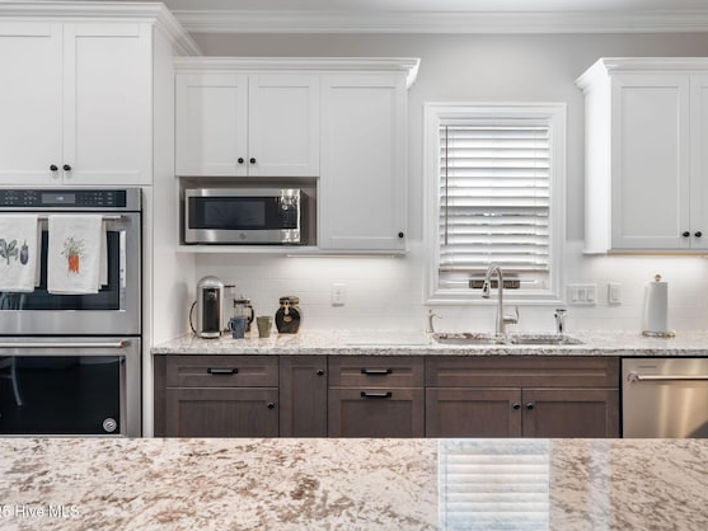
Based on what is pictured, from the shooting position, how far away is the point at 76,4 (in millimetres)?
2550

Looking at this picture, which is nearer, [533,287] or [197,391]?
[197,391]

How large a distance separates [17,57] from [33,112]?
27 centimetres

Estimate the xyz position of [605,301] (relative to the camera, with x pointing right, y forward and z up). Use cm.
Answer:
(151, 319, -22)

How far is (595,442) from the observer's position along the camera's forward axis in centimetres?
115

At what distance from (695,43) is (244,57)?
2.66 meters

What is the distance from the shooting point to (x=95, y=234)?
2.54 metres

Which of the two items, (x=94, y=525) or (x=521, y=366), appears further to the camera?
(x=521, y=366)

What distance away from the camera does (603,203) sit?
290 centimetres

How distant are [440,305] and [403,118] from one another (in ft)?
3.67

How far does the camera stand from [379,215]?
2878 mm

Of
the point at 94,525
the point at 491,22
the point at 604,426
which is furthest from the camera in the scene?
the point at 491,22

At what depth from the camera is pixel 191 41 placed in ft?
10.1

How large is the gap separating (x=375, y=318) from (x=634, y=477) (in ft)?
7.64

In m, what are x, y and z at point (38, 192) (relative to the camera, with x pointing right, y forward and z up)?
(-1.49, 2.60, 0.35)

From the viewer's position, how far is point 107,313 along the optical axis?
2.59 meters

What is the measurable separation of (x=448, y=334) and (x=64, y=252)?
2048 millimetres

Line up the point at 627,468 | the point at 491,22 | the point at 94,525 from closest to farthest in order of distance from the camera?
the point at 94,525, the point at 627,468, the point at 491,22

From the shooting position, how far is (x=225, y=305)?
3208 millimetres

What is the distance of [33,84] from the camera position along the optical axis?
8.58 ft

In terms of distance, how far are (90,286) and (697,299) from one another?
3.31 metres

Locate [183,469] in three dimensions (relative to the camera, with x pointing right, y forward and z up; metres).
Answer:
(-0.32, 1.02, -0.38)
